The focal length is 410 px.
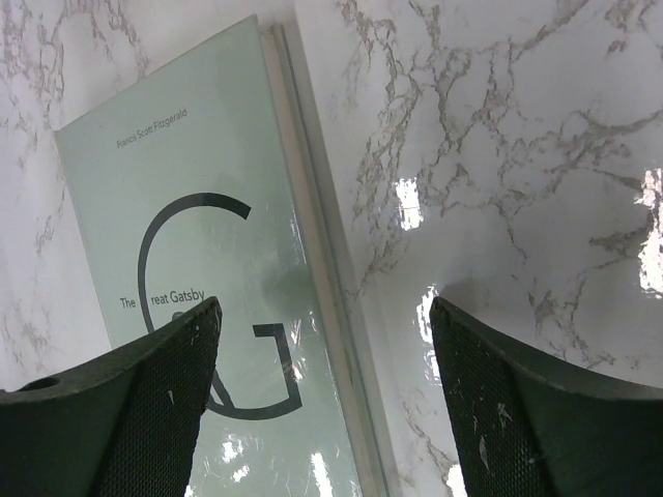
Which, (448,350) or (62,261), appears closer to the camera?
(448,350)

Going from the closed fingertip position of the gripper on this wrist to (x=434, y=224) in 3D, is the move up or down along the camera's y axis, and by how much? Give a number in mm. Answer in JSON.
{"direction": "up", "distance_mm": 30}

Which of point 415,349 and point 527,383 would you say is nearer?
point 527,383

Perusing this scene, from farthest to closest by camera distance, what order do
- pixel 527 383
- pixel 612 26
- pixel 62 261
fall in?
1. pixel 62 261
2. pixel 612 26
3. pixel 527 383

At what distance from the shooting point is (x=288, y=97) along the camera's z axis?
0.536 feet

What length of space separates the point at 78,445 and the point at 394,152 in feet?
0.414

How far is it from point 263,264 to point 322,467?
8.8 centimetres

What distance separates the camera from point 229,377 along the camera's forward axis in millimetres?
186

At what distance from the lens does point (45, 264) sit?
0.969 ft

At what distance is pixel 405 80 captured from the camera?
0.143 metres

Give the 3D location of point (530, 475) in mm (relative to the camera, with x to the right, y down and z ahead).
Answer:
(38, 43, 75)

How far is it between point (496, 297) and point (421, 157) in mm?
56

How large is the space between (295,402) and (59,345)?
0.778 ft

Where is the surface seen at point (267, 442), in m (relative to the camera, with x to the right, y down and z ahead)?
(-0.028, 0.087, 0.182)

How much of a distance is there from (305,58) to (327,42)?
0.011 meters

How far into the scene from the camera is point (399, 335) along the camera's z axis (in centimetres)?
16.2

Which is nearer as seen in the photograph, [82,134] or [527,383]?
[527,383]

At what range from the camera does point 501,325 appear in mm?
141

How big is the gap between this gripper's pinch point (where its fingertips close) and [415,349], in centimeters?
4.2

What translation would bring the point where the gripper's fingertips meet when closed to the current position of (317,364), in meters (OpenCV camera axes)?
(-0.003, 0.025, 0.010)

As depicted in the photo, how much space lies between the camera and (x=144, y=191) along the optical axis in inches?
7.57

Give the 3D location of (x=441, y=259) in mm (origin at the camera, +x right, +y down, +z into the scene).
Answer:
(41, 4, 147)

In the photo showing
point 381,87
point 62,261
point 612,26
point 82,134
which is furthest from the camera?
point 62,261

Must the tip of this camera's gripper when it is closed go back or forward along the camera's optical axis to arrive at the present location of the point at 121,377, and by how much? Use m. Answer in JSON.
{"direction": "back", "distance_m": 0.069}

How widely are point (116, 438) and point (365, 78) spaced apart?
0.443 ft

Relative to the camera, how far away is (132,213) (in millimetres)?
200

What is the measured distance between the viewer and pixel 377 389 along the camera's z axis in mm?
172
